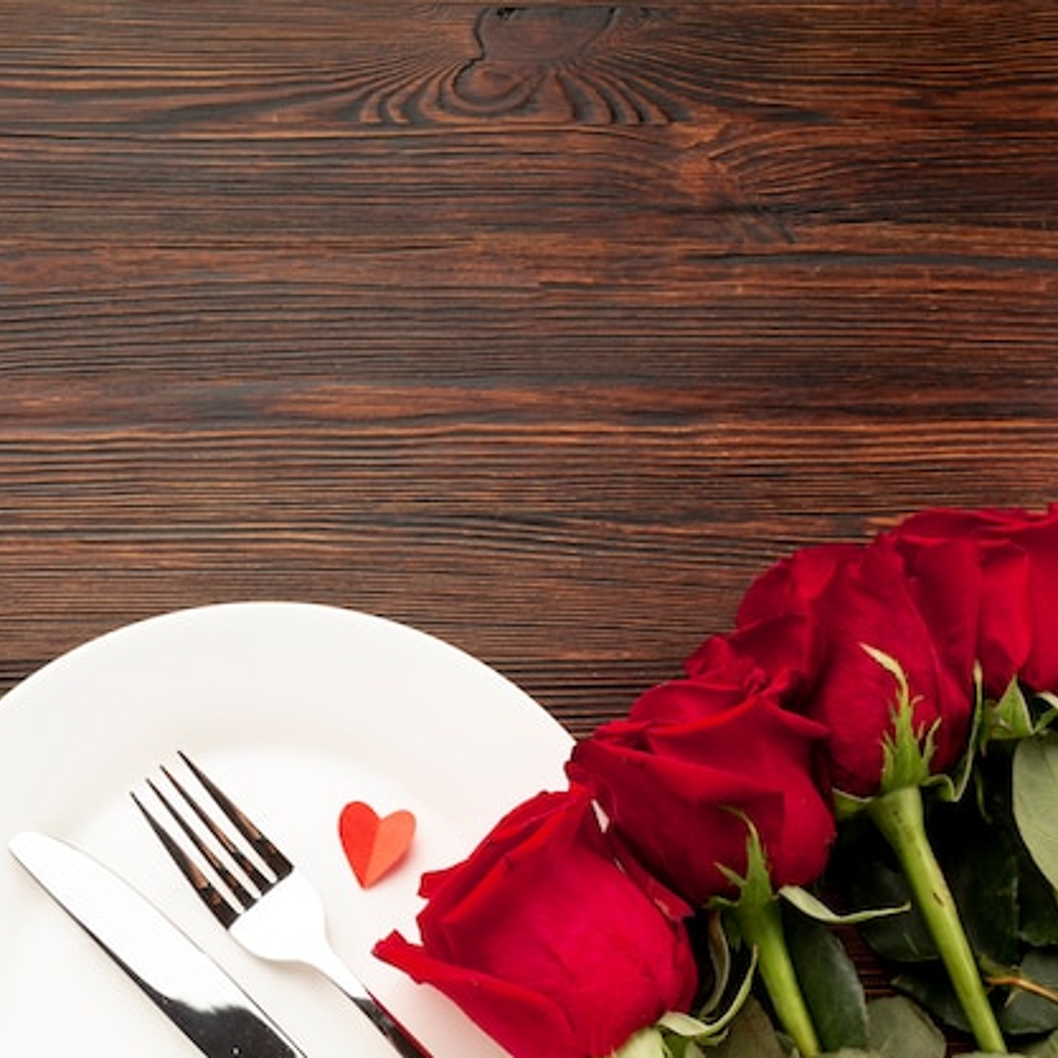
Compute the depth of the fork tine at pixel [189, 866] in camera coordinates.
0.729 metres
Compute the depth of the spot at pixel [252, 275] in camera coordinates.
0.795 metres
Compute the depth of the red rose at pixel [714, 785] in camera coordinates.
0.600 metres
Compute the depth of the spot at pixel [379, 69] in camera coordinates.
0.817 metres
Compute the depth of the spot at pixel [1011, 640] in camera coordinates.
0.624 metres
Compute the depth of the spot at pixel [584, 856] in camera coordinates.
0.617 metres
